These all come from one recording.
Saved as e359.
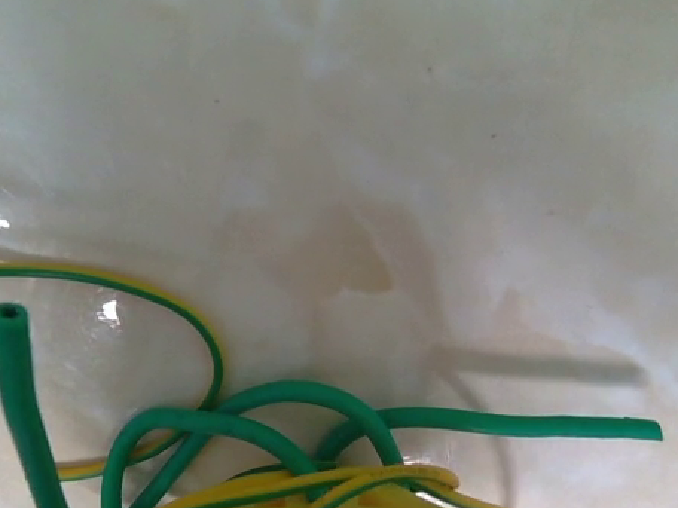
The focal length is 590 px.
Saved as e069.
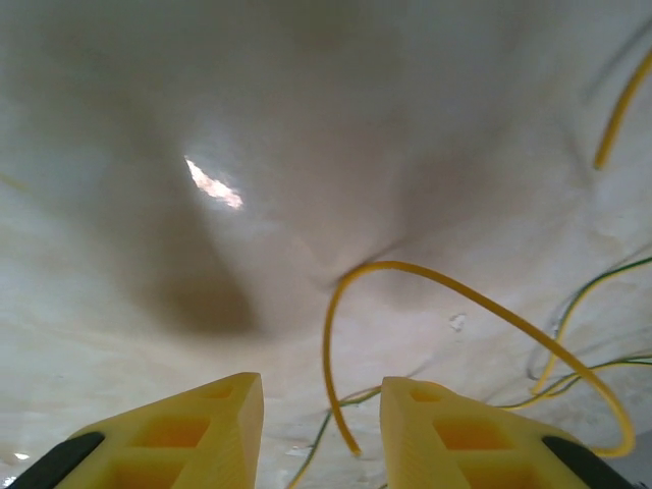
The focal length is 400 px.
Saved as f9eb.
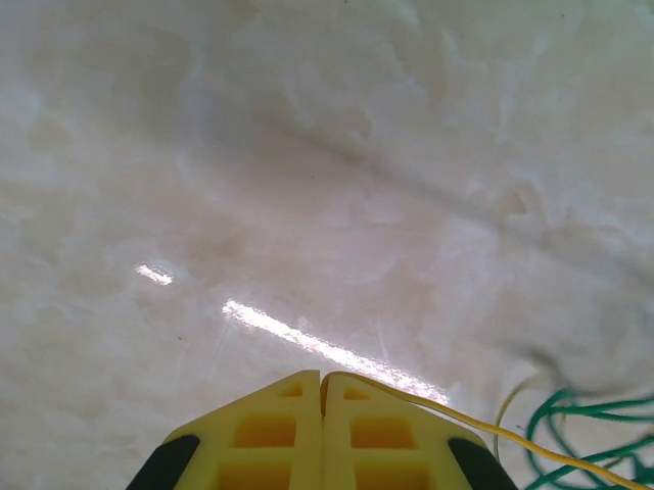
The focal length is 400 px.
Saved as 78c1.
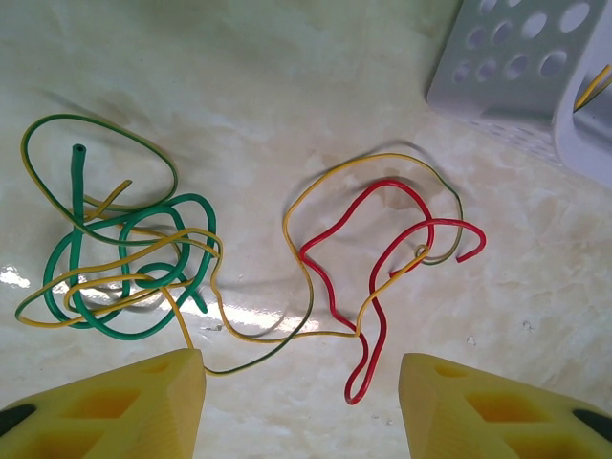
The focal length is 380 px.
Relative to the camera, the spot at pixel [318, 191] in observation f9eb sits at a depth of 14.9 cm.
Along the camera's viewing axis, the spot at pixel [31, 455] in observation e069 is 11.5 cm out.
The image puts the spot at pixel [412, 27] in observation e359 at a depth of 7.1 cm.
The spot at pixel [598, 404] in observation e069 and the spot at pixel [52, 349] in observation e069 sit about 32.1 cm from each other.
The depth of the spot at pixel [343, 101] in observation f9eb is 14.0 cm.
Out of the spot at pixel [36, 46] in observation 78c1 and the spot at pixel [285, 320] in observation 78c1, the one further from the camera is the spot at pixel [285, 320] in observation 78c1.
